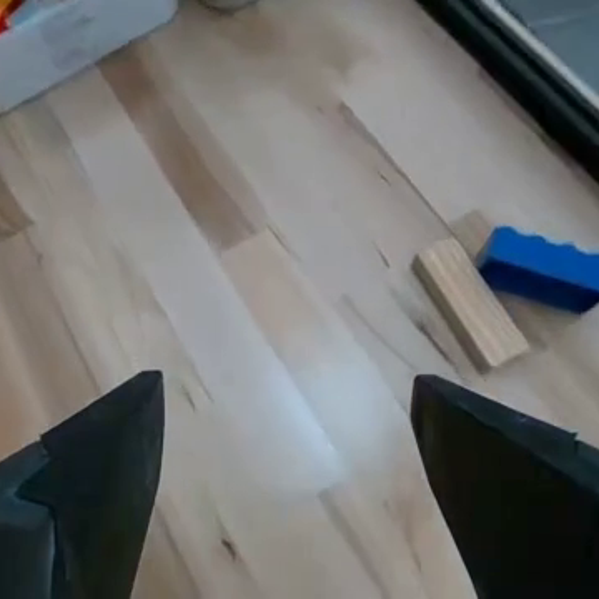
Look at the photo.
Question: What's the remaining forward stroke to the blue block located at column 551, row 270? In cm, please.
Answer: Approximately 17.3 cm.

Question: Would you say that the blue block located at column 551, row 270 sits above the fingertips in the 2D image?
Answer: Yes.

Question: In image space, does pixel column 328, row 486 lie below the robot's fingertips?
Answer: Yes.

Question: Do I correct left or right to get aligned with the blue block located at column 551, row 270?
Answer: Right!

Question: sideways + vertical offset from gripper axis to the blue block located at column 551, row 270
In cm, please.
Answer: Right 15.1 cm; down 2.6 cm.

